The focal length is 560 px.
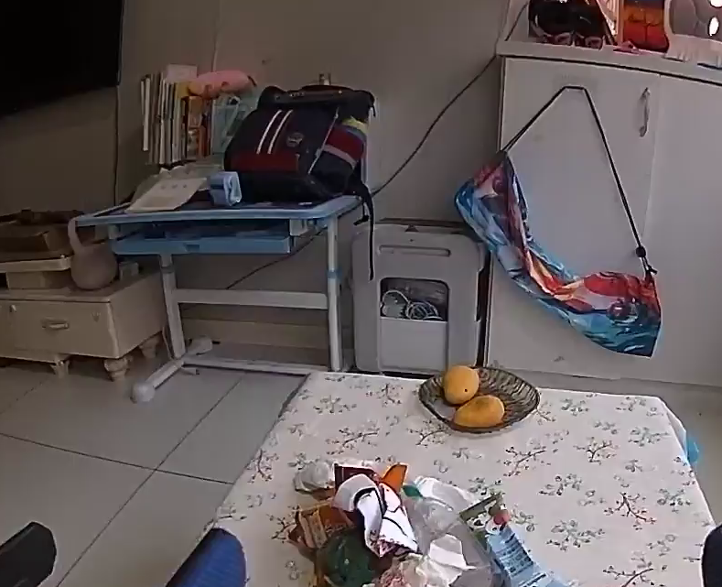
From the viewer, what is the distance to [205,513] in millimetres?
1153

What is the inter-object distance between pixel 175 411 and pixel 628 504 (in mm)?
1382

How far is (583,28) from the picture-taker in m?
1.459

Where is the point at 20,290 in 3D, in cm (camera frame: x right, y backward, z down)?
(-128.0, -182.7, -6.0)

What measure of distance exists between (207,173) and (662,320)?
1.336m

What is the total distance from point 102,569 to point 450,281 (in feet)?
3.692

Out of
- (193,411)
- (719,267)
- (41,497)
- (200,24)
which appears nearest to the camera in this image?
(41,497)

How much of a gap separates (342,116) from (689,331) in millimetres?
1104

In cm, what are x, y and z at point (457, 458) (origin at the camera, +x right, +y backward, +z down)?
(10.4, -59.4, 18.1)

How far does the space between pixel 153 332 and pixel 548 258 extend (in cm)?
131.4

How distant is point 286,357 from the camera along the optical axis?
185.9cm

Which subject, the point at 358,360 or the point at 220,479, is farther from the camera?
the point at 358,360

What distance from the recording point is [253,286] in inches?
74.23

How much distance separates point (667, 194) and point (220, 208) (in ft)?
3.713

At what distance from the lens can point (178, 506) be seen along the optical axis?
1.175 m

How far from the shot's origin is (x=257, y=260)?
1863mm

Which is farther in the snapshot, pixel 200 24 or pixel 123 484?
pixel 200 24

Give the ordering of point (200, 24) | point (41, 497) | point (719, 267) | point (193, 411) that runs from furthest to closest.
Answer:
point (200, 24) → point (193, 411) → point (719, 267) → point (41, 497)

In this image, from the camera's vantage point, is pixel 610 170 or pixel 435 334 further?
pixel 435 334

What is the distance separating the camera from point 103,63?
180.6 cm

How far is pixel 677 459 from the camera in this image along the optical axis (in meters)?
0.549

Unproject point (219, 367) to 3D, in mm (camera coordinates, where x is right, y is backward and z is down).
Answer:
(-485, -1858, 236)

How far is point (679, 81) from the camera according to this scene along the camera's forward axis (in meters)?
1.199
